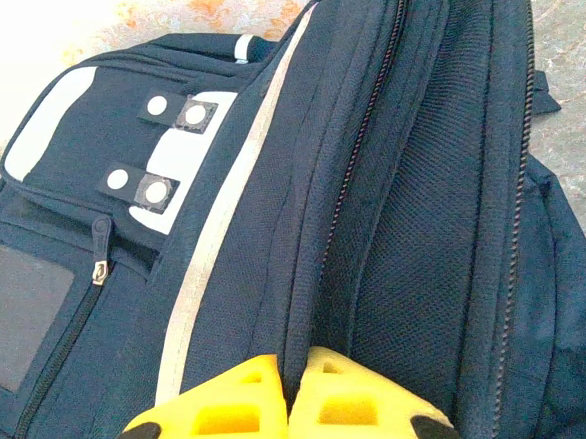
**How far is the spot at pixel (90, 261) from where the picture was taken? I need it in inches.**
Around 10.5 in

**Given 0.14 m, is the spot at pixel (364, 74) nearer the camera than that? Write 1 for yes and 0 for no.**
1

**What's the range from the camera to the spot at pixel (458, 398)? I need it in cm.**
Around 8.1 cm

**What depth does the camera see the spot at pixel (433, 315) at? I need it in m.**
Around 0.088 m

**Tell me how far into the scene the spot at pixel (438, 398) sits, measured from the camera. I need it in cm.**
Around 8.3 cm

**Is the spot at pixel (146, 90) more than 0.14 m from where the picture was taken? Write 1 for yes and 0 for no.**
1

